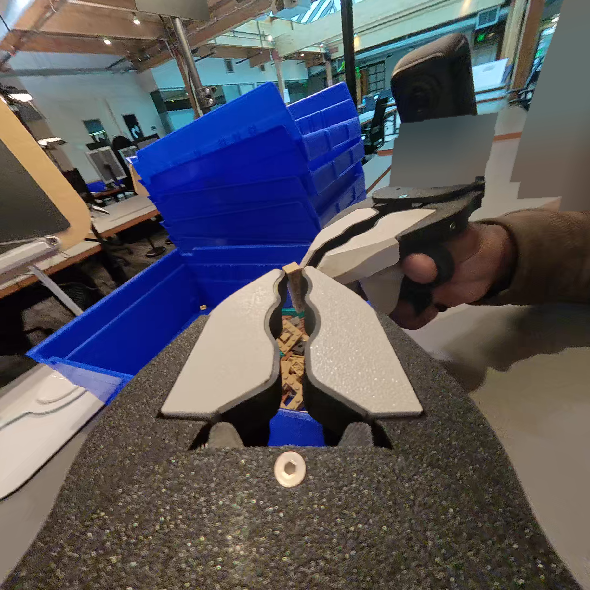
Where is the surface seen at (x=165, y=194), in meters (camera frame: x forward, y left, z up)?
(0.394, 0.196, 0.153)

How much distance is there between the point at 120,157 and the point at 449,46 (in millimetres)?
3550

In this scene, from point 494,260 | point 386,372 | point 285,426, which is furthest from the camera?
point 494,260

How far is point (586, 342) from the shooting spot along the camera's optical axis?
0.255m

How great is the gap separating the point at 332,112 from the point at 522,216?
319mm

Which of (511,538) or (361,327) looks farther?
(361,327)

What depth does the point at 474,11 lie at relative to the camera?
15.275 feet

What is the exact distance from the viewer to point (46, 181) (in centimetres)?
34.5

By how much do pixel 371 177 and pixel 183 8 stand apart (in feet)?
2.914

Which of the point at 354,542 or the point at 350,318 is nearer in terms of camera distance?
the point at 354,542

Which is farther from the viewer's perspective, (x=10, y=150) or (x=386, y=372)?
(x=10, y=150)

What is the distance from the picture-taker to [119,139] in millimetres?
2981

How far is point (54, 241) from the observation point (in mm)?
336

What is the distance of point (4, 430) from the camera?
0.299 metres

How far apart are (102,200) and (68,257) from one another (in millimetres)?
2549

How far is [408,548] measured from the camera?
0.041 metres

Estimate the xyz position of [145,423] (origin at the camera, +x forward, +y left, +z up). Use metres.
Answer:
(0.062, 0.035, -0.030)

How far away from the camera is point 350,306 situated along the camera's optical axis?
99mm

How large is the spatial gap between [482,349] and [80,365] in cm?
37.1

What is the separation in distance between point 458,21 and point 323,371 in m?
7.652

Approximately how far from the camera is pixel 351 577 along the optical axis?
0.127 feet

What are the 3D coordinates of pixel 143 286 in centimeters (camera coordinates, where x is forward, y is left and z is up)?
(34.2, 19.9, 1.1)

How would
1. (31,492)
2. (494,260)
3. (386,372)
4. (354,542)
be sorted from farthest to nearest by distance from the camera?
(31,492), (494,260), (386,372), (354,542)
